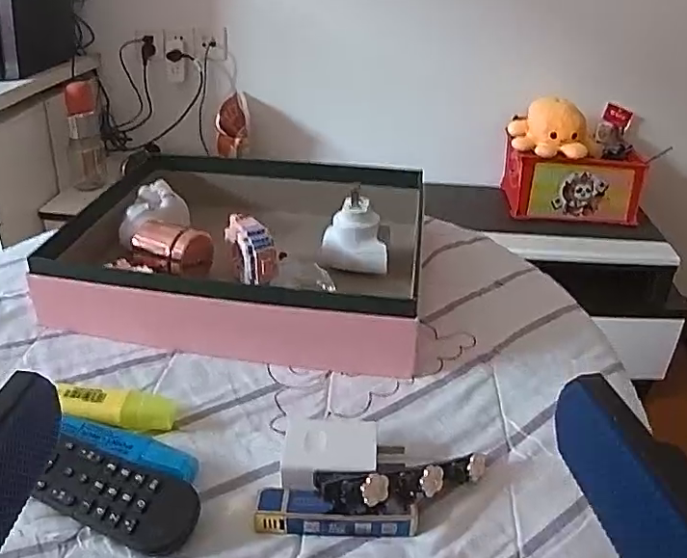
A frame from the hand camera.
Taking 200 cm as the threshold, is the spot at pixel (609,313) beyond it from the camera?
no
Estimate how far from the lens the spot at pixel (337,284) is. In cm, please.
47.4
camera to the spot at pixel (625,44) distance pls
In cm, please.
131.6
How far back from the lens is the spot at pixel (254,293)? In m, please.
0.373
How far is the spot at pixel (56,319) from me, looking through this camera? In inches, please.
16.1
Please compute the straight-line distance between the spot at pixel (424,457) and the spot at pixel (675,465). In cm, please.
25.3
